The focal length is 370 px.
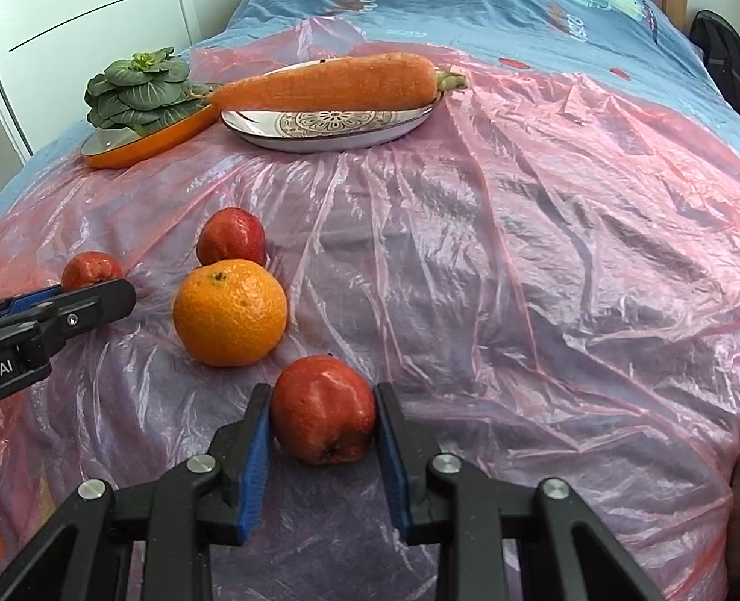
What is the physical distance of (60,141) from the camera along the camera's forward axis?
359 millimetres

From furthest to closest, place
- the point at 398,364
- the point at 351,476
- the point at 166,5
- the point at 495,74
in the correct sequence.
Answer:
the point at 166,5 → the point at 495,74 → the point at 398,364 → the point at 351,476

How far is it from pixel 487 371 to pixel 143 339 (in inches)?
5.64

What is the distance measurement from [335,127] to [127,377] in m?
0.211

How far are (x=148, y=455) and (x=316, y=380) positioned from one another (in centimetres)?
7.5

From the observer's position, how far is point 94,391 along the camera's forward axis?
0.410ft

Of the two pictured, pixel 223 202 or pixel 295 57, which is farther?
pixel 295 57

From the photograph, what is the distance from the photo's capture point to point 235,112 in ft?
0.870

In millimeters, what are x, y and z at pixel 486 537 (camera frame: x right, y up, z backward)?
(23, -44, -58)

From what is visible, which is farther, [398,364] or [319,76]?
[319,76]

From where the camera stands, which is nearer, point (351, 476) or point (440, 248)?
point (351, 476)

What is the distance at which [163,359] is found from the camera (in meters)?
0.138

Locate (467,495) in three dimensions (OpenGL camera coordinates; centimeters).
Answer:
(2.2, -4.1, -7.0)

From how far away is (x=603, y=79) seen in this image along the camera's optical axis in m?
0.382

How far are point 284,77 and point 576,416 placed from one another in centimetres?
28.9

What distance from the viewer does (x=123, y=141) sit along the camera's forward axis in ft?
0.962

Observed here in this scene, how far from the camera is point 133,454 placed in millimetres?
110

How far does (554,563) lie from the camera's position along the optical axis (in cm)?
5.0

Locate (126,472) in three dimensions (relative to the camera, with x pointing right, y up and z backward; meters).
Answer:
(-0.089, -0.066, -0.106)

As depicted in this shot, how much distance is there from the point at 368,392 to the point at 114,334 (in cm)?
12.4

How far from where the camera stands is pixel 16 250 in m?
0.186

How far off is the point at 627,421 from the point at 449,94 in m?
0.269

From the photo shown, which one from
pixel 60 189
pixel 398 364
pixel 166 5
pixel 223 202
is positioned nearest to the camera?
pixel 398 364
